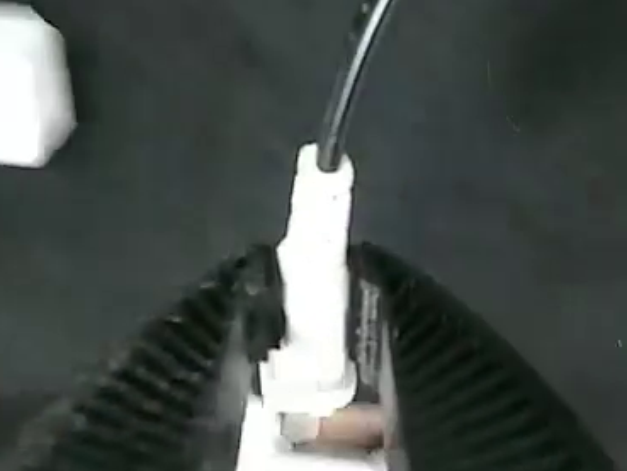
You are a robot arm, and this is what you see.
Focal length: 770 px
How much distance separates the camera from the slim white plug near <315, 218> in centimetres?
13 cm from the camera.
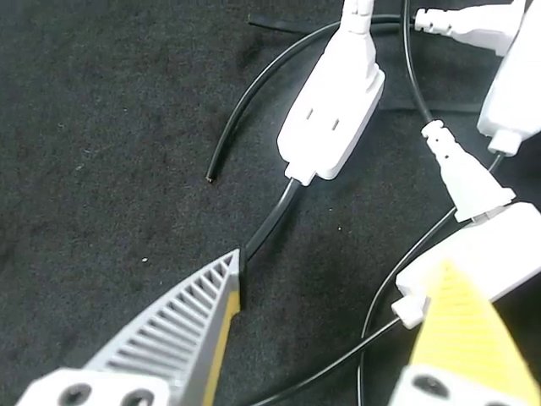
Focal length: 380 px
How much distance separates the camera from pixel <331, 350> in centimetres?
16 cm from the camera.
